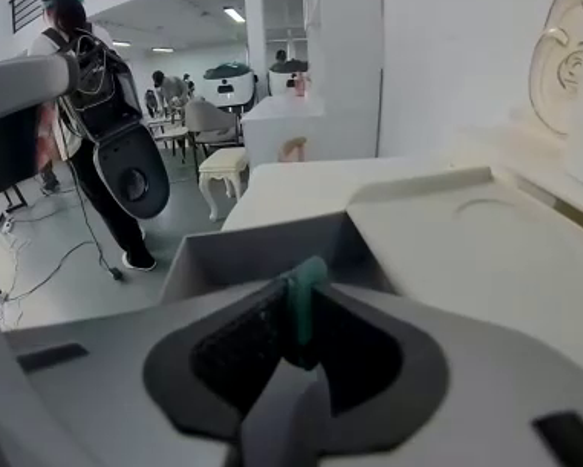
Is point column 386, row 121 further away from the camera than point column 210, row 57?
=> nope
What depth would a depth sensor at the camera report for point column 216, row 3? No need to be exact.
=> 8 feet
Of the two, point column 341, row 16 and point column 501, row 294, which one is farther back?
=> point column 341, row 16
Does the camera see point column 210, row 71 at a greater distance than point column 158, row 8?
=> nope
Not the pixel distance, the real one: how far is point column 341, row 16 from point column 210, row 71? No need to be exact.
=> 6 feet
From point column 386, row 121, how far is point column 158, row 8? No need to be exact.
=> 14 feet
